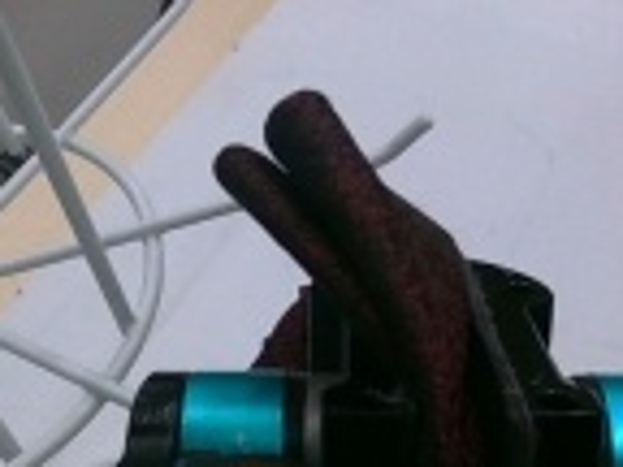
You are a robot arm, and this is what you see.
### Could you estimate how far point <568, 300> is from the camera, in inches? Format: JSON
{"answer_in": 16.7}

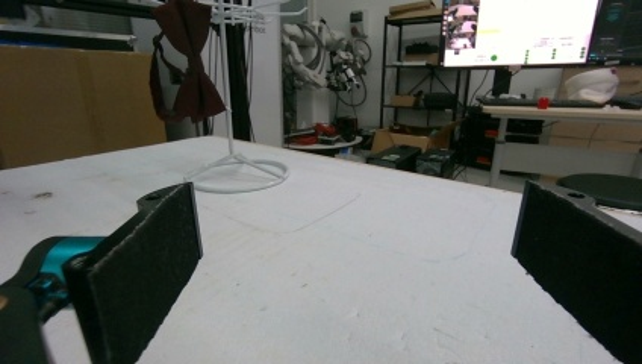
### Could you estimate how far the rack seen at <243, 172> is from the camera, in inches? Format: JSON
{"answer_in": 18.5}

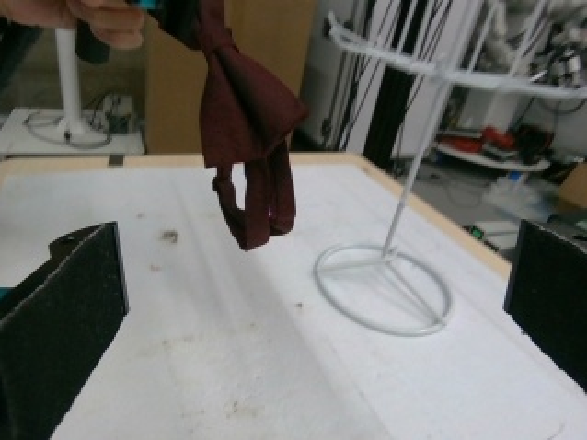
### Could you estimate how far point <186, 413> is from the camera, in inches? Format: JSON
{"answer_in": 9.8}

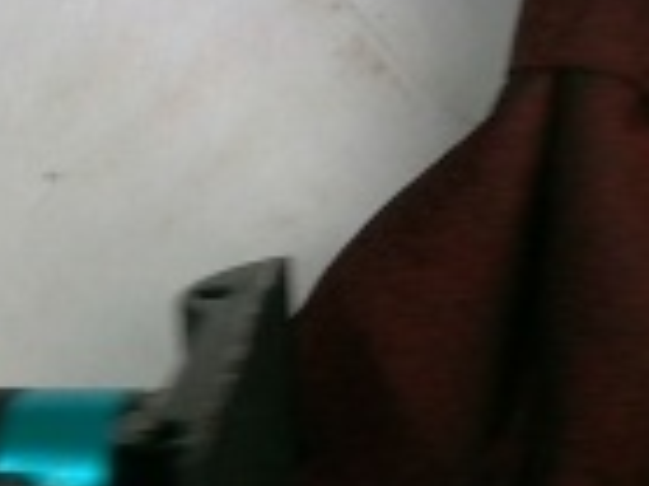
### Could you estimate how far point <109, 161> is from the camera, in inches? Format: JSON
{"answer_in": 5.1}

